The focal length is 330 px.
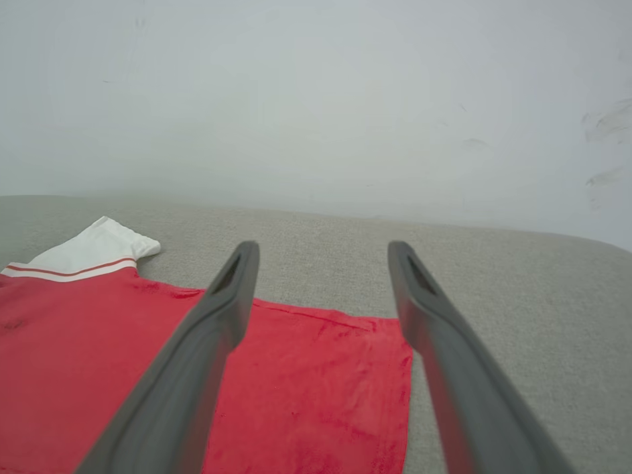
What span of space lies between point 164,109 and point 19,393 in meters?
0.511

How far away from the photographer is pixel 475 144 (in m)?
0.517

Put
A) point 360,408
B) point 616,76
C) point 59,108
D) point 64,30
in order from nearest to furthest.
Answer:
point 360,408, point 616,76, point 64,30, point 59,108

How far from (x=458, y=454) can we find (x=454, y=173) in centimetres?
55.2

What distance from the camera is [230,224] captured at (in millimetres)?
451

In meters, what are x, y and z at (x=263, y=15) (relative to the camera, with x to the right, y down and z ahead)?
(-0.080, -0.336, 0.486)

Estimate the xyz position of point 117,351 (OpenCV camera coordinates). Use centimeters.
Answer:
(-16.7, 9.6, 27.6)

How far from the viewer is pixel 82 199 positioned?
1.837ft

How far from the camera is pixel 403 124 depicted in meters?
0.526

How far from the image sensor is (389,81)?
1.630ft

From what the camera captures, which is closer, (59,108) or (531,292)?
(531,292)

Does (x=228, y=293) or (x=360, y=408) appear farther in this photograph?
(x=360, y=408)

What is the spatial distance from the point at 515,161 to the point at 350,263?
356mm

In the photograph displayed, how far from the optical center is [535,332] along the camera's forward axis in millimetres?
281

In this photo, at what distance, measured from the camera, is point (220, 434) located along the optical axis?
0.221 metres

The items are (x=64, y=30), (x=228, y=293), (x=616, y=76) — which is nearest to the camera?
(x=228, y=293)

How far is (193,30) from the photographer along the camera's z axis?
521mm

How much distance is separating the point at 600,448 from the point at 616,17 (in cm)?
50.3

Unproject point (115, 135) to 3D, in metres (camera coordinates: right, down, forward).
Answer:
(-0.410, -0.208, 0.667)

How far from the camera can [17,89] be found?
2.170 ft

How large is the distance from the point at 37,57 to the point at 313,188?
0.593 m

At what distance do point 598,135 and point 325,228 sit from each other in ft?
1.422

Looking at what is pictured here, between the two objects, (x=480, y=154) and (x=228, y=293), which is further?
(x=480, y=154)
